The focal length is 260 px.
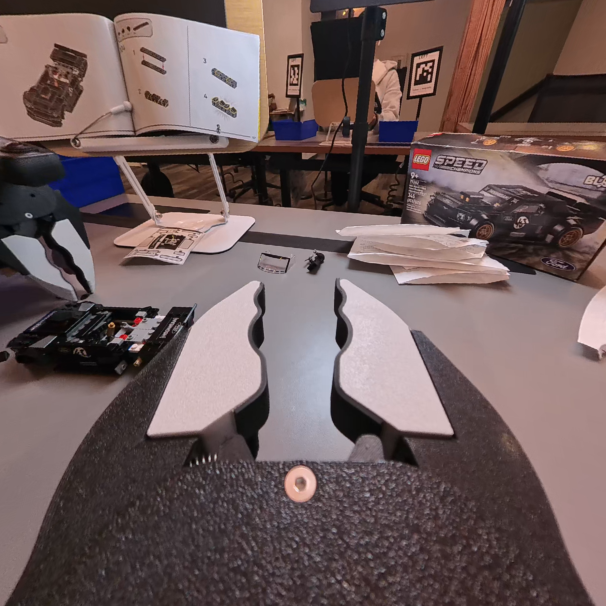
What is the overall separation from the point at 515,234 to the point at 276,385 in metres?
0.38

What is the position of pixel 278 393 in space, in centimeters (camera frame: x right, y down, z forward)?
(-2.0, 7.7, 22.3)

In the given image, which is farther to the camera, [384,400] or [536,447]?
[536,447]

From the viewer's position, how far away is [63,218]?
0.31m

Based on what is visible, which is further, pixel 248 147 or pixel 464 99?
pixel 464 99

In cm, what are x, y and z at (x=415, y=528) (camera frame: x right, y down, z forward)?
(1.9, 3.8, 4.5)

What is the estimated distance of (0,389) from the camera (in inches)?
9.05

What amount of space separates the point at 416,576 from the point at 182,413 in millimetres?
56

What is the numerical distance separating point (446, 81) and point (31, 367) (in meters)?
5.60

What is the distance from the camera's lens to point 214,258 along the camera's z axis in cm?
41.9

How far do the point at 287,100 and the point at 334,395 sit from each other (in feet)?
14.97

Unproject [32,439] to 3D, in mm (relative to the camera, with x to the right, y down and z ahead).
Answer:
(-202, 102, 196)

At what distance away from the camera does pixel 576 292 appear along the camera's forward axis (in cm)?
32.6

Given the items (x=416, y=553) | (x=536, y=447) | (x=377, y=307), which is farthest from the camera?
(x=536, y=447)

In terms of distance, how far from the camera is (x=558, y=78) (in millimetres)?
1694

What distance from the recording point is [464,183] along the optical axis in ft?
1.25

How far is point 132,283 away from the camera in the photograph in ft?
1.20

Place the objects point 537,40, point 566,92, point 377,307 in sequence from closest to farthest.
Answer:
point 377,307
point 566,92
point 537,40

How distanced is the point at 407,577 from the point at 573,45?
627.7cm

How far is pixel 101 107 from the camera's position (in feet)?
1.11

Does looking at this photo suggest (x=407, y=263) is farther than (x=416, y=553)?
Yes

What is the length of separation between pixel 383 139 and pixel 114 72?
1.54 metres

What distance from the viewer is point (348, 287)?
0.391ft
